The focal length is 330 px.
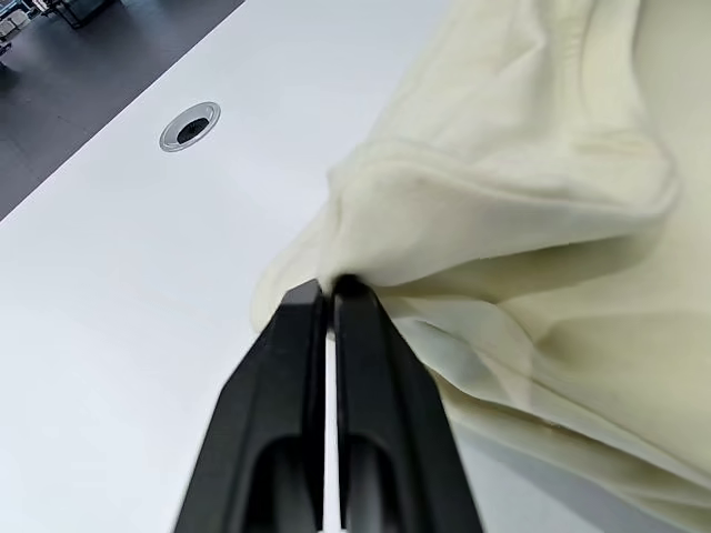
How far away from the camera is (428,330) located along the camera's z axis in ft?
0.347

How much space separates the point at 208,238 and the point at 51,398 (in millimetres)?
131

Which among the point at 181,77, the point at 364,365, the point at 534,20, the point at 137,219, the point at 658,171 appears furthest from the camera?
the point at 181,77

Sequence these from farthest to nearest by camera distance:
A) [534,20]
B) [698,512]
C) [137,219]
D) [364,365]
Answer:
[137,219], [534,20], [698,512], [364,365]

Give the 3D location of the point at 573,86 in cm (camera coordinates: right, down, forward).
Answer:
(10.7, -9.5, 16.3)

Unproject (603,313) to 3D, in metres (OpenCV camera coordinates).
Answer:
(0.087, 0.012, 0.118)

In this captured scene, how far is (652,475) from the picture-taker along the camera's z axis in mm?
101

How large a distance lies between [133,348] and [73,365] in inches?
1.81

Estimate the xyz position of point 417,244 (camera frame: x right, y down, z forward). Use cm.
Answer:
(1.6, -0.9, 8.6)

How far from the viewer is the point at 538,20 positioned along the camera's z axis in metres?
0.189

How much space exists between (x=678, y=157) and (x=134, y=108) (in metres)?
0.496

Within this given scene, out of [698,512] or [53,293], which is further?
[53,293]

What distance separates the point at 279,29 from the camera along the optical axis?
1.259 feet

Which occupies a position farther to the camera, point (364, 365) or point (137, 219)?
point (137, 219)

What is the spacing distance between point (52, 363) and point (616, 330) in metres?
0.302

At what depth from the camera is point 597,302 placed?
4.72 inches

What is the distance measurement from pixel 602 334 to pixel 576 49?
155 mm

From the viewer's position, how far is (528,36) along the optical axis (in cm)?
18.3

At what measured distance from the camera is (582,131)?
15.0 cm

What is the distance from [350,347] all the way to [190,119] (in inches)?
14.22

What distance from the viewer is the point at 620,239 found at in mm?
128

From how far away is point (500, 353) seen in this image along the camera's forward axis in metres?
0.109

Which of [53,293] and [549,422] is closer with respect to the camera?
[549,422]
